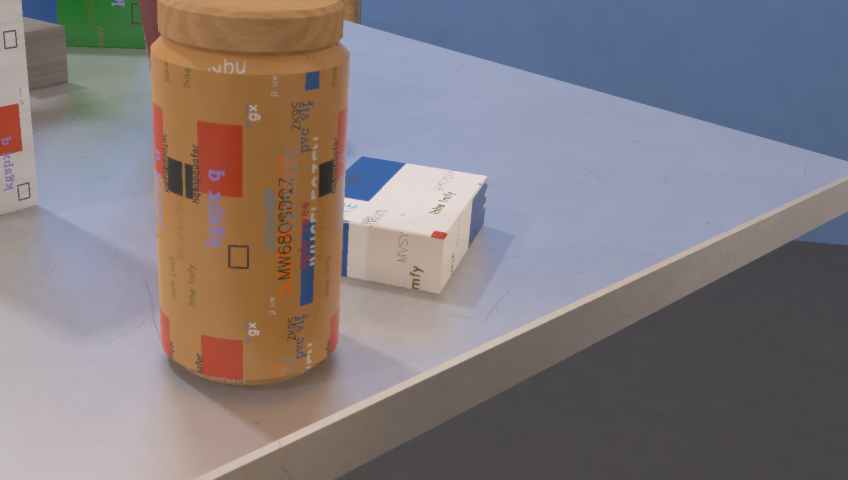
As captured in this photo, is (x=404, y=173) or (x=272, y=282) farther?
(x=404, y=173)

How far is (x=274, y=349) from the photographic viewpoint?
0.384 metres

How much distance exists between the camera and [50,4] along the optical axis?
0.847 m

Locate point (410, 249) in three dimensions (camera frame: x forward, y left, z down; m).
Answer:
(0.473, 0.006, 0.004)

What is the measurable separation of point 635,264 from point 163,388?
25.1cm

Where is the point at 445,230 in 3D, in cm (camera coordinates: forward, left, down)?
(47.5, -1.0, -0.4)

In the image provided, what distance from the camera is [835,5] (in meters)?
2.815

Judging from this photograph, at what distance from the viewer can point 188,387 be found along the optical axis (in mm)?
390

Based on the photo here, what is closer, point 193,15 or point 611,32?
point 193,15

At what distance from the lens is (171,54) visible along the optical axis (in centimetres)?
35.0

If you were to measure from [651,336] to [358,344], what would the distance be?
2109 mm

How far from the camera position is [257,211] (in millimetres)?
361

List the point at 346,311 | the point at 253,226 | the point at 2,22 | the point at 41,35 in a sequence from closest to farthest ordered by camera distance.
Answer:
the point at 253,226 < the point at 346,311 < the point at 2,22 < the point at 41,35

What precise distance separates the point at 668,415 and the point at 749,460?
0.633ft

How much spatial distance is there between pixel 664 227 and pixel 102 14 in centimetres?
52.1

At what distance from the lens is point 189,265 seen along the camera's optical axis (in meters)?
0.373

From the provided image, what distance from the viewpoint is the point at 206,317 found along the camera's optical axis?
1.240 ft
